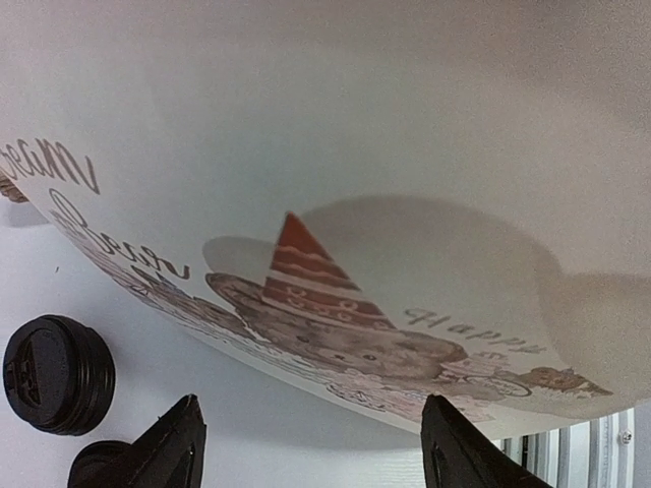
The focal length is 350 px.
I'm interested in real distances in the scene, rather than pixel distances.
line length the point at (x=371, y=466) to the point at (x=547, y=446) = 4.9 inches
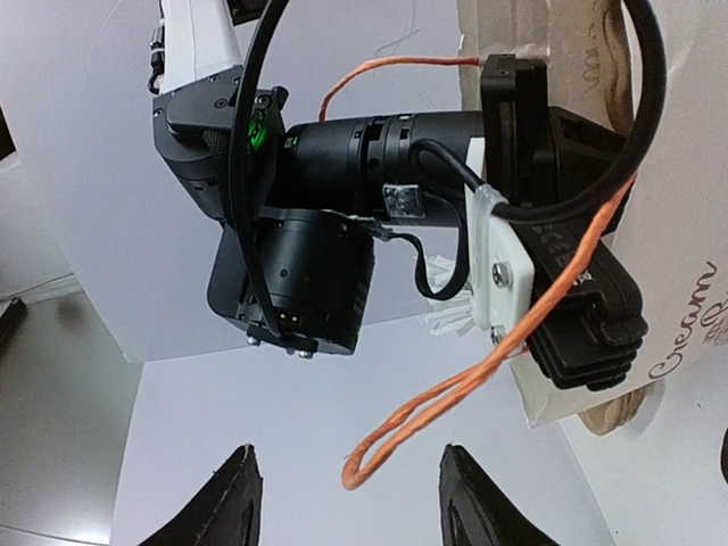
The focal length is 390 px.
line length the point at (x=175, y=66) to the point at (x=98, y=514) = 35.5 inches
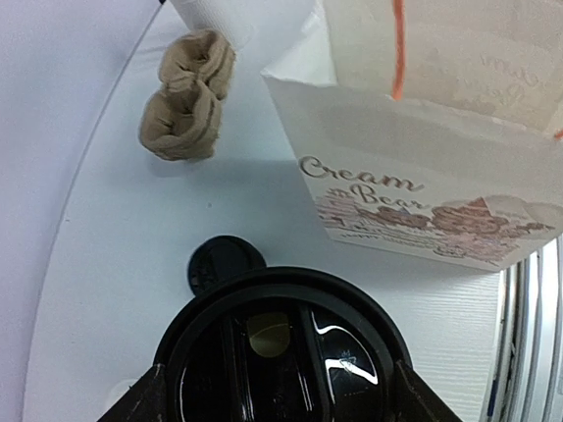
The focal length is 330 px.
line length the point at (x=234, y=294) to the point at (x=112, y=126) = 23.9 inches
